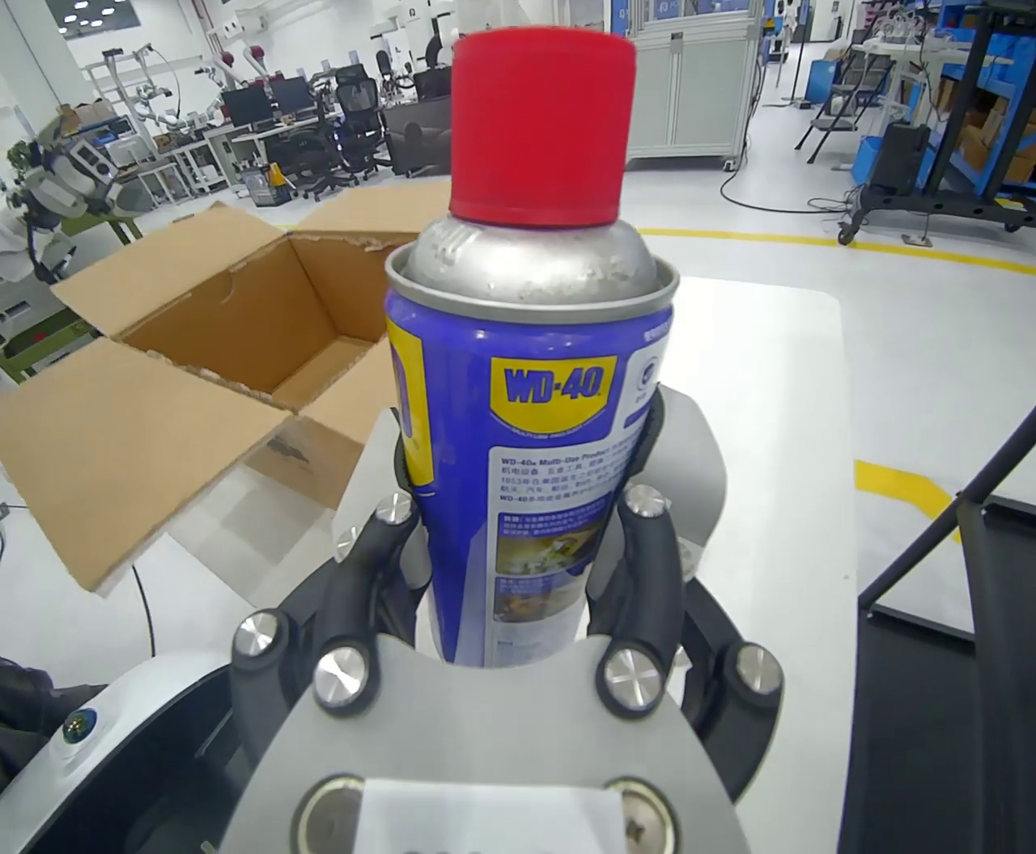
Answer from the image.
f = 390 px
how wide is the red cap at x=542, y=129, more than 50 mm? Write 1 for yes and 0 for no.
0

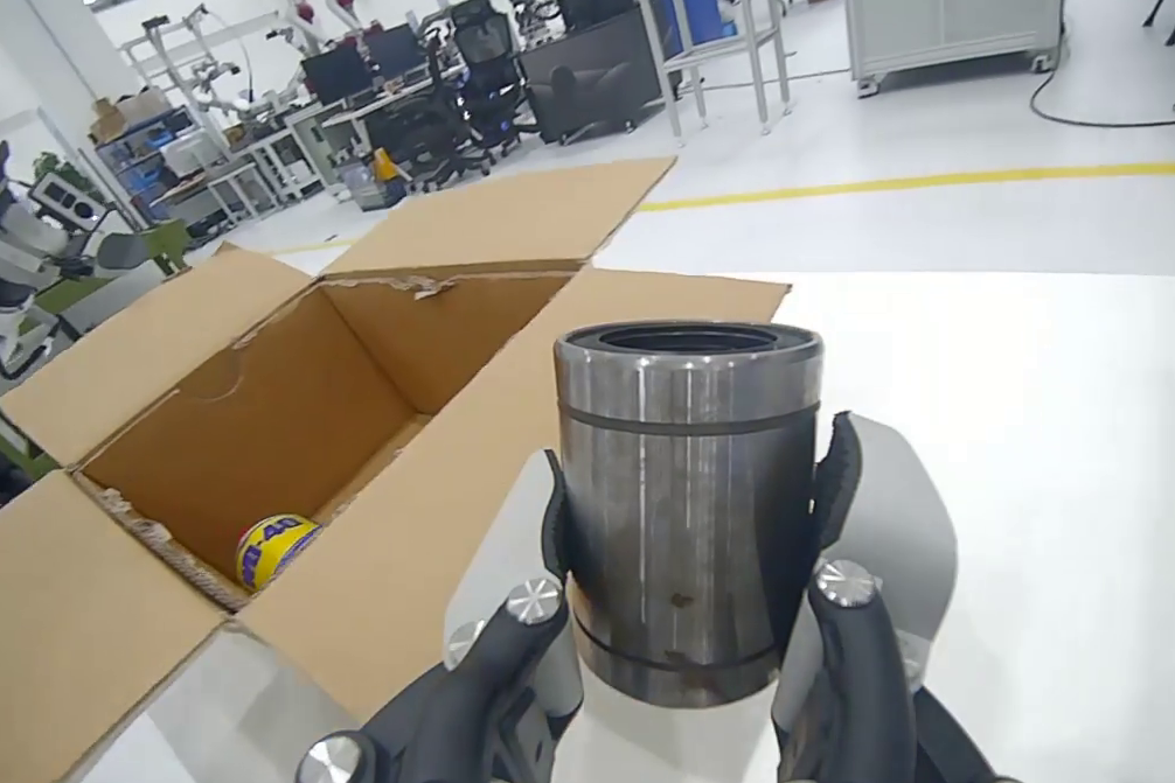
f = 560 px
how wide is the steel cylinder at x=687, y=494, more than 110 mm? Write 1 for yes and 0 for no.
0

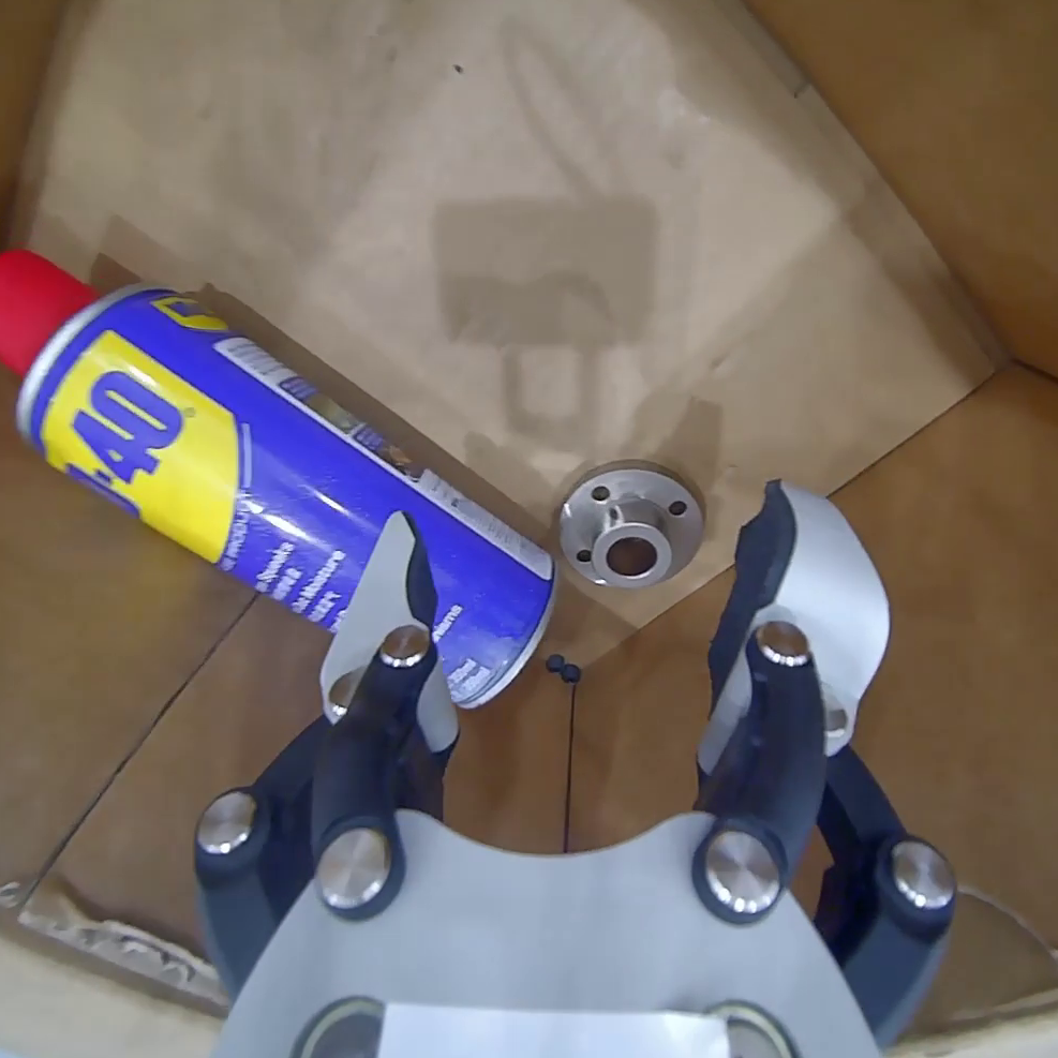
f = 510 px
how wide is the small metal flange at x=631, y=534, more than 30 mm? Write 1 for yes and 0 for no.
1

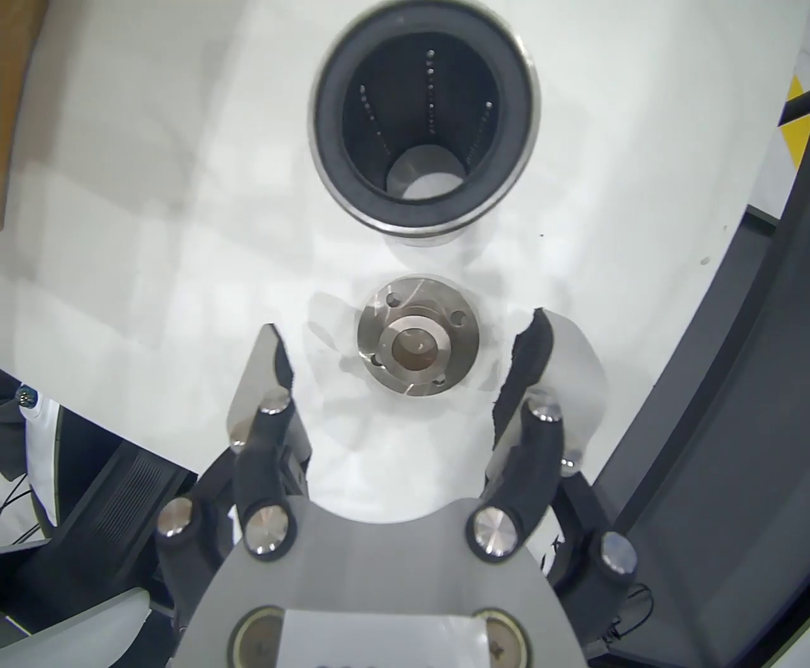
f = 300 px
how wide is the small round steel flange at x=417, y=345, more than 23 mm? Write 1 for yes and 0 for no.
1

